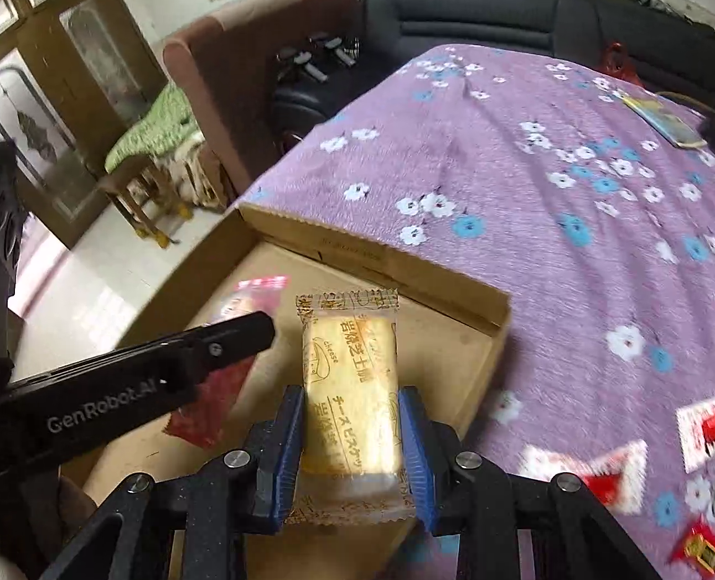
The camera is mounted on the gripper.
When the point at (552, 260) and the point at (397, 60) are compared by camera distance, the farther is the point at (397, 60).
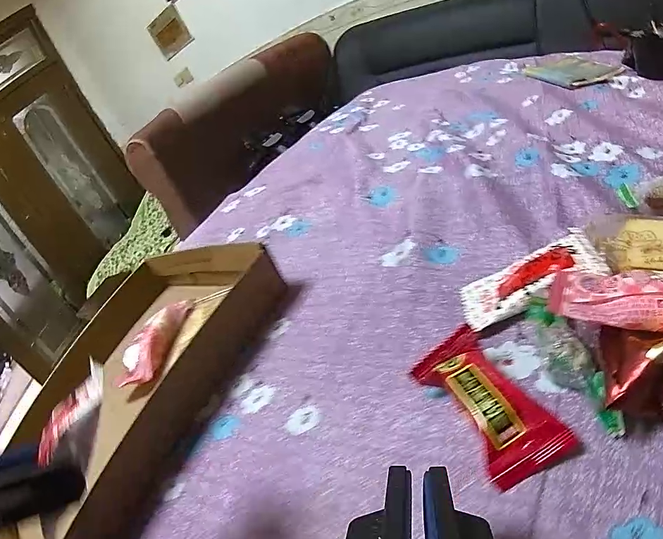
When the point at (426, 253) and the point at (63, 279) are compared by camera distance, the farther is the point at (63, 279).
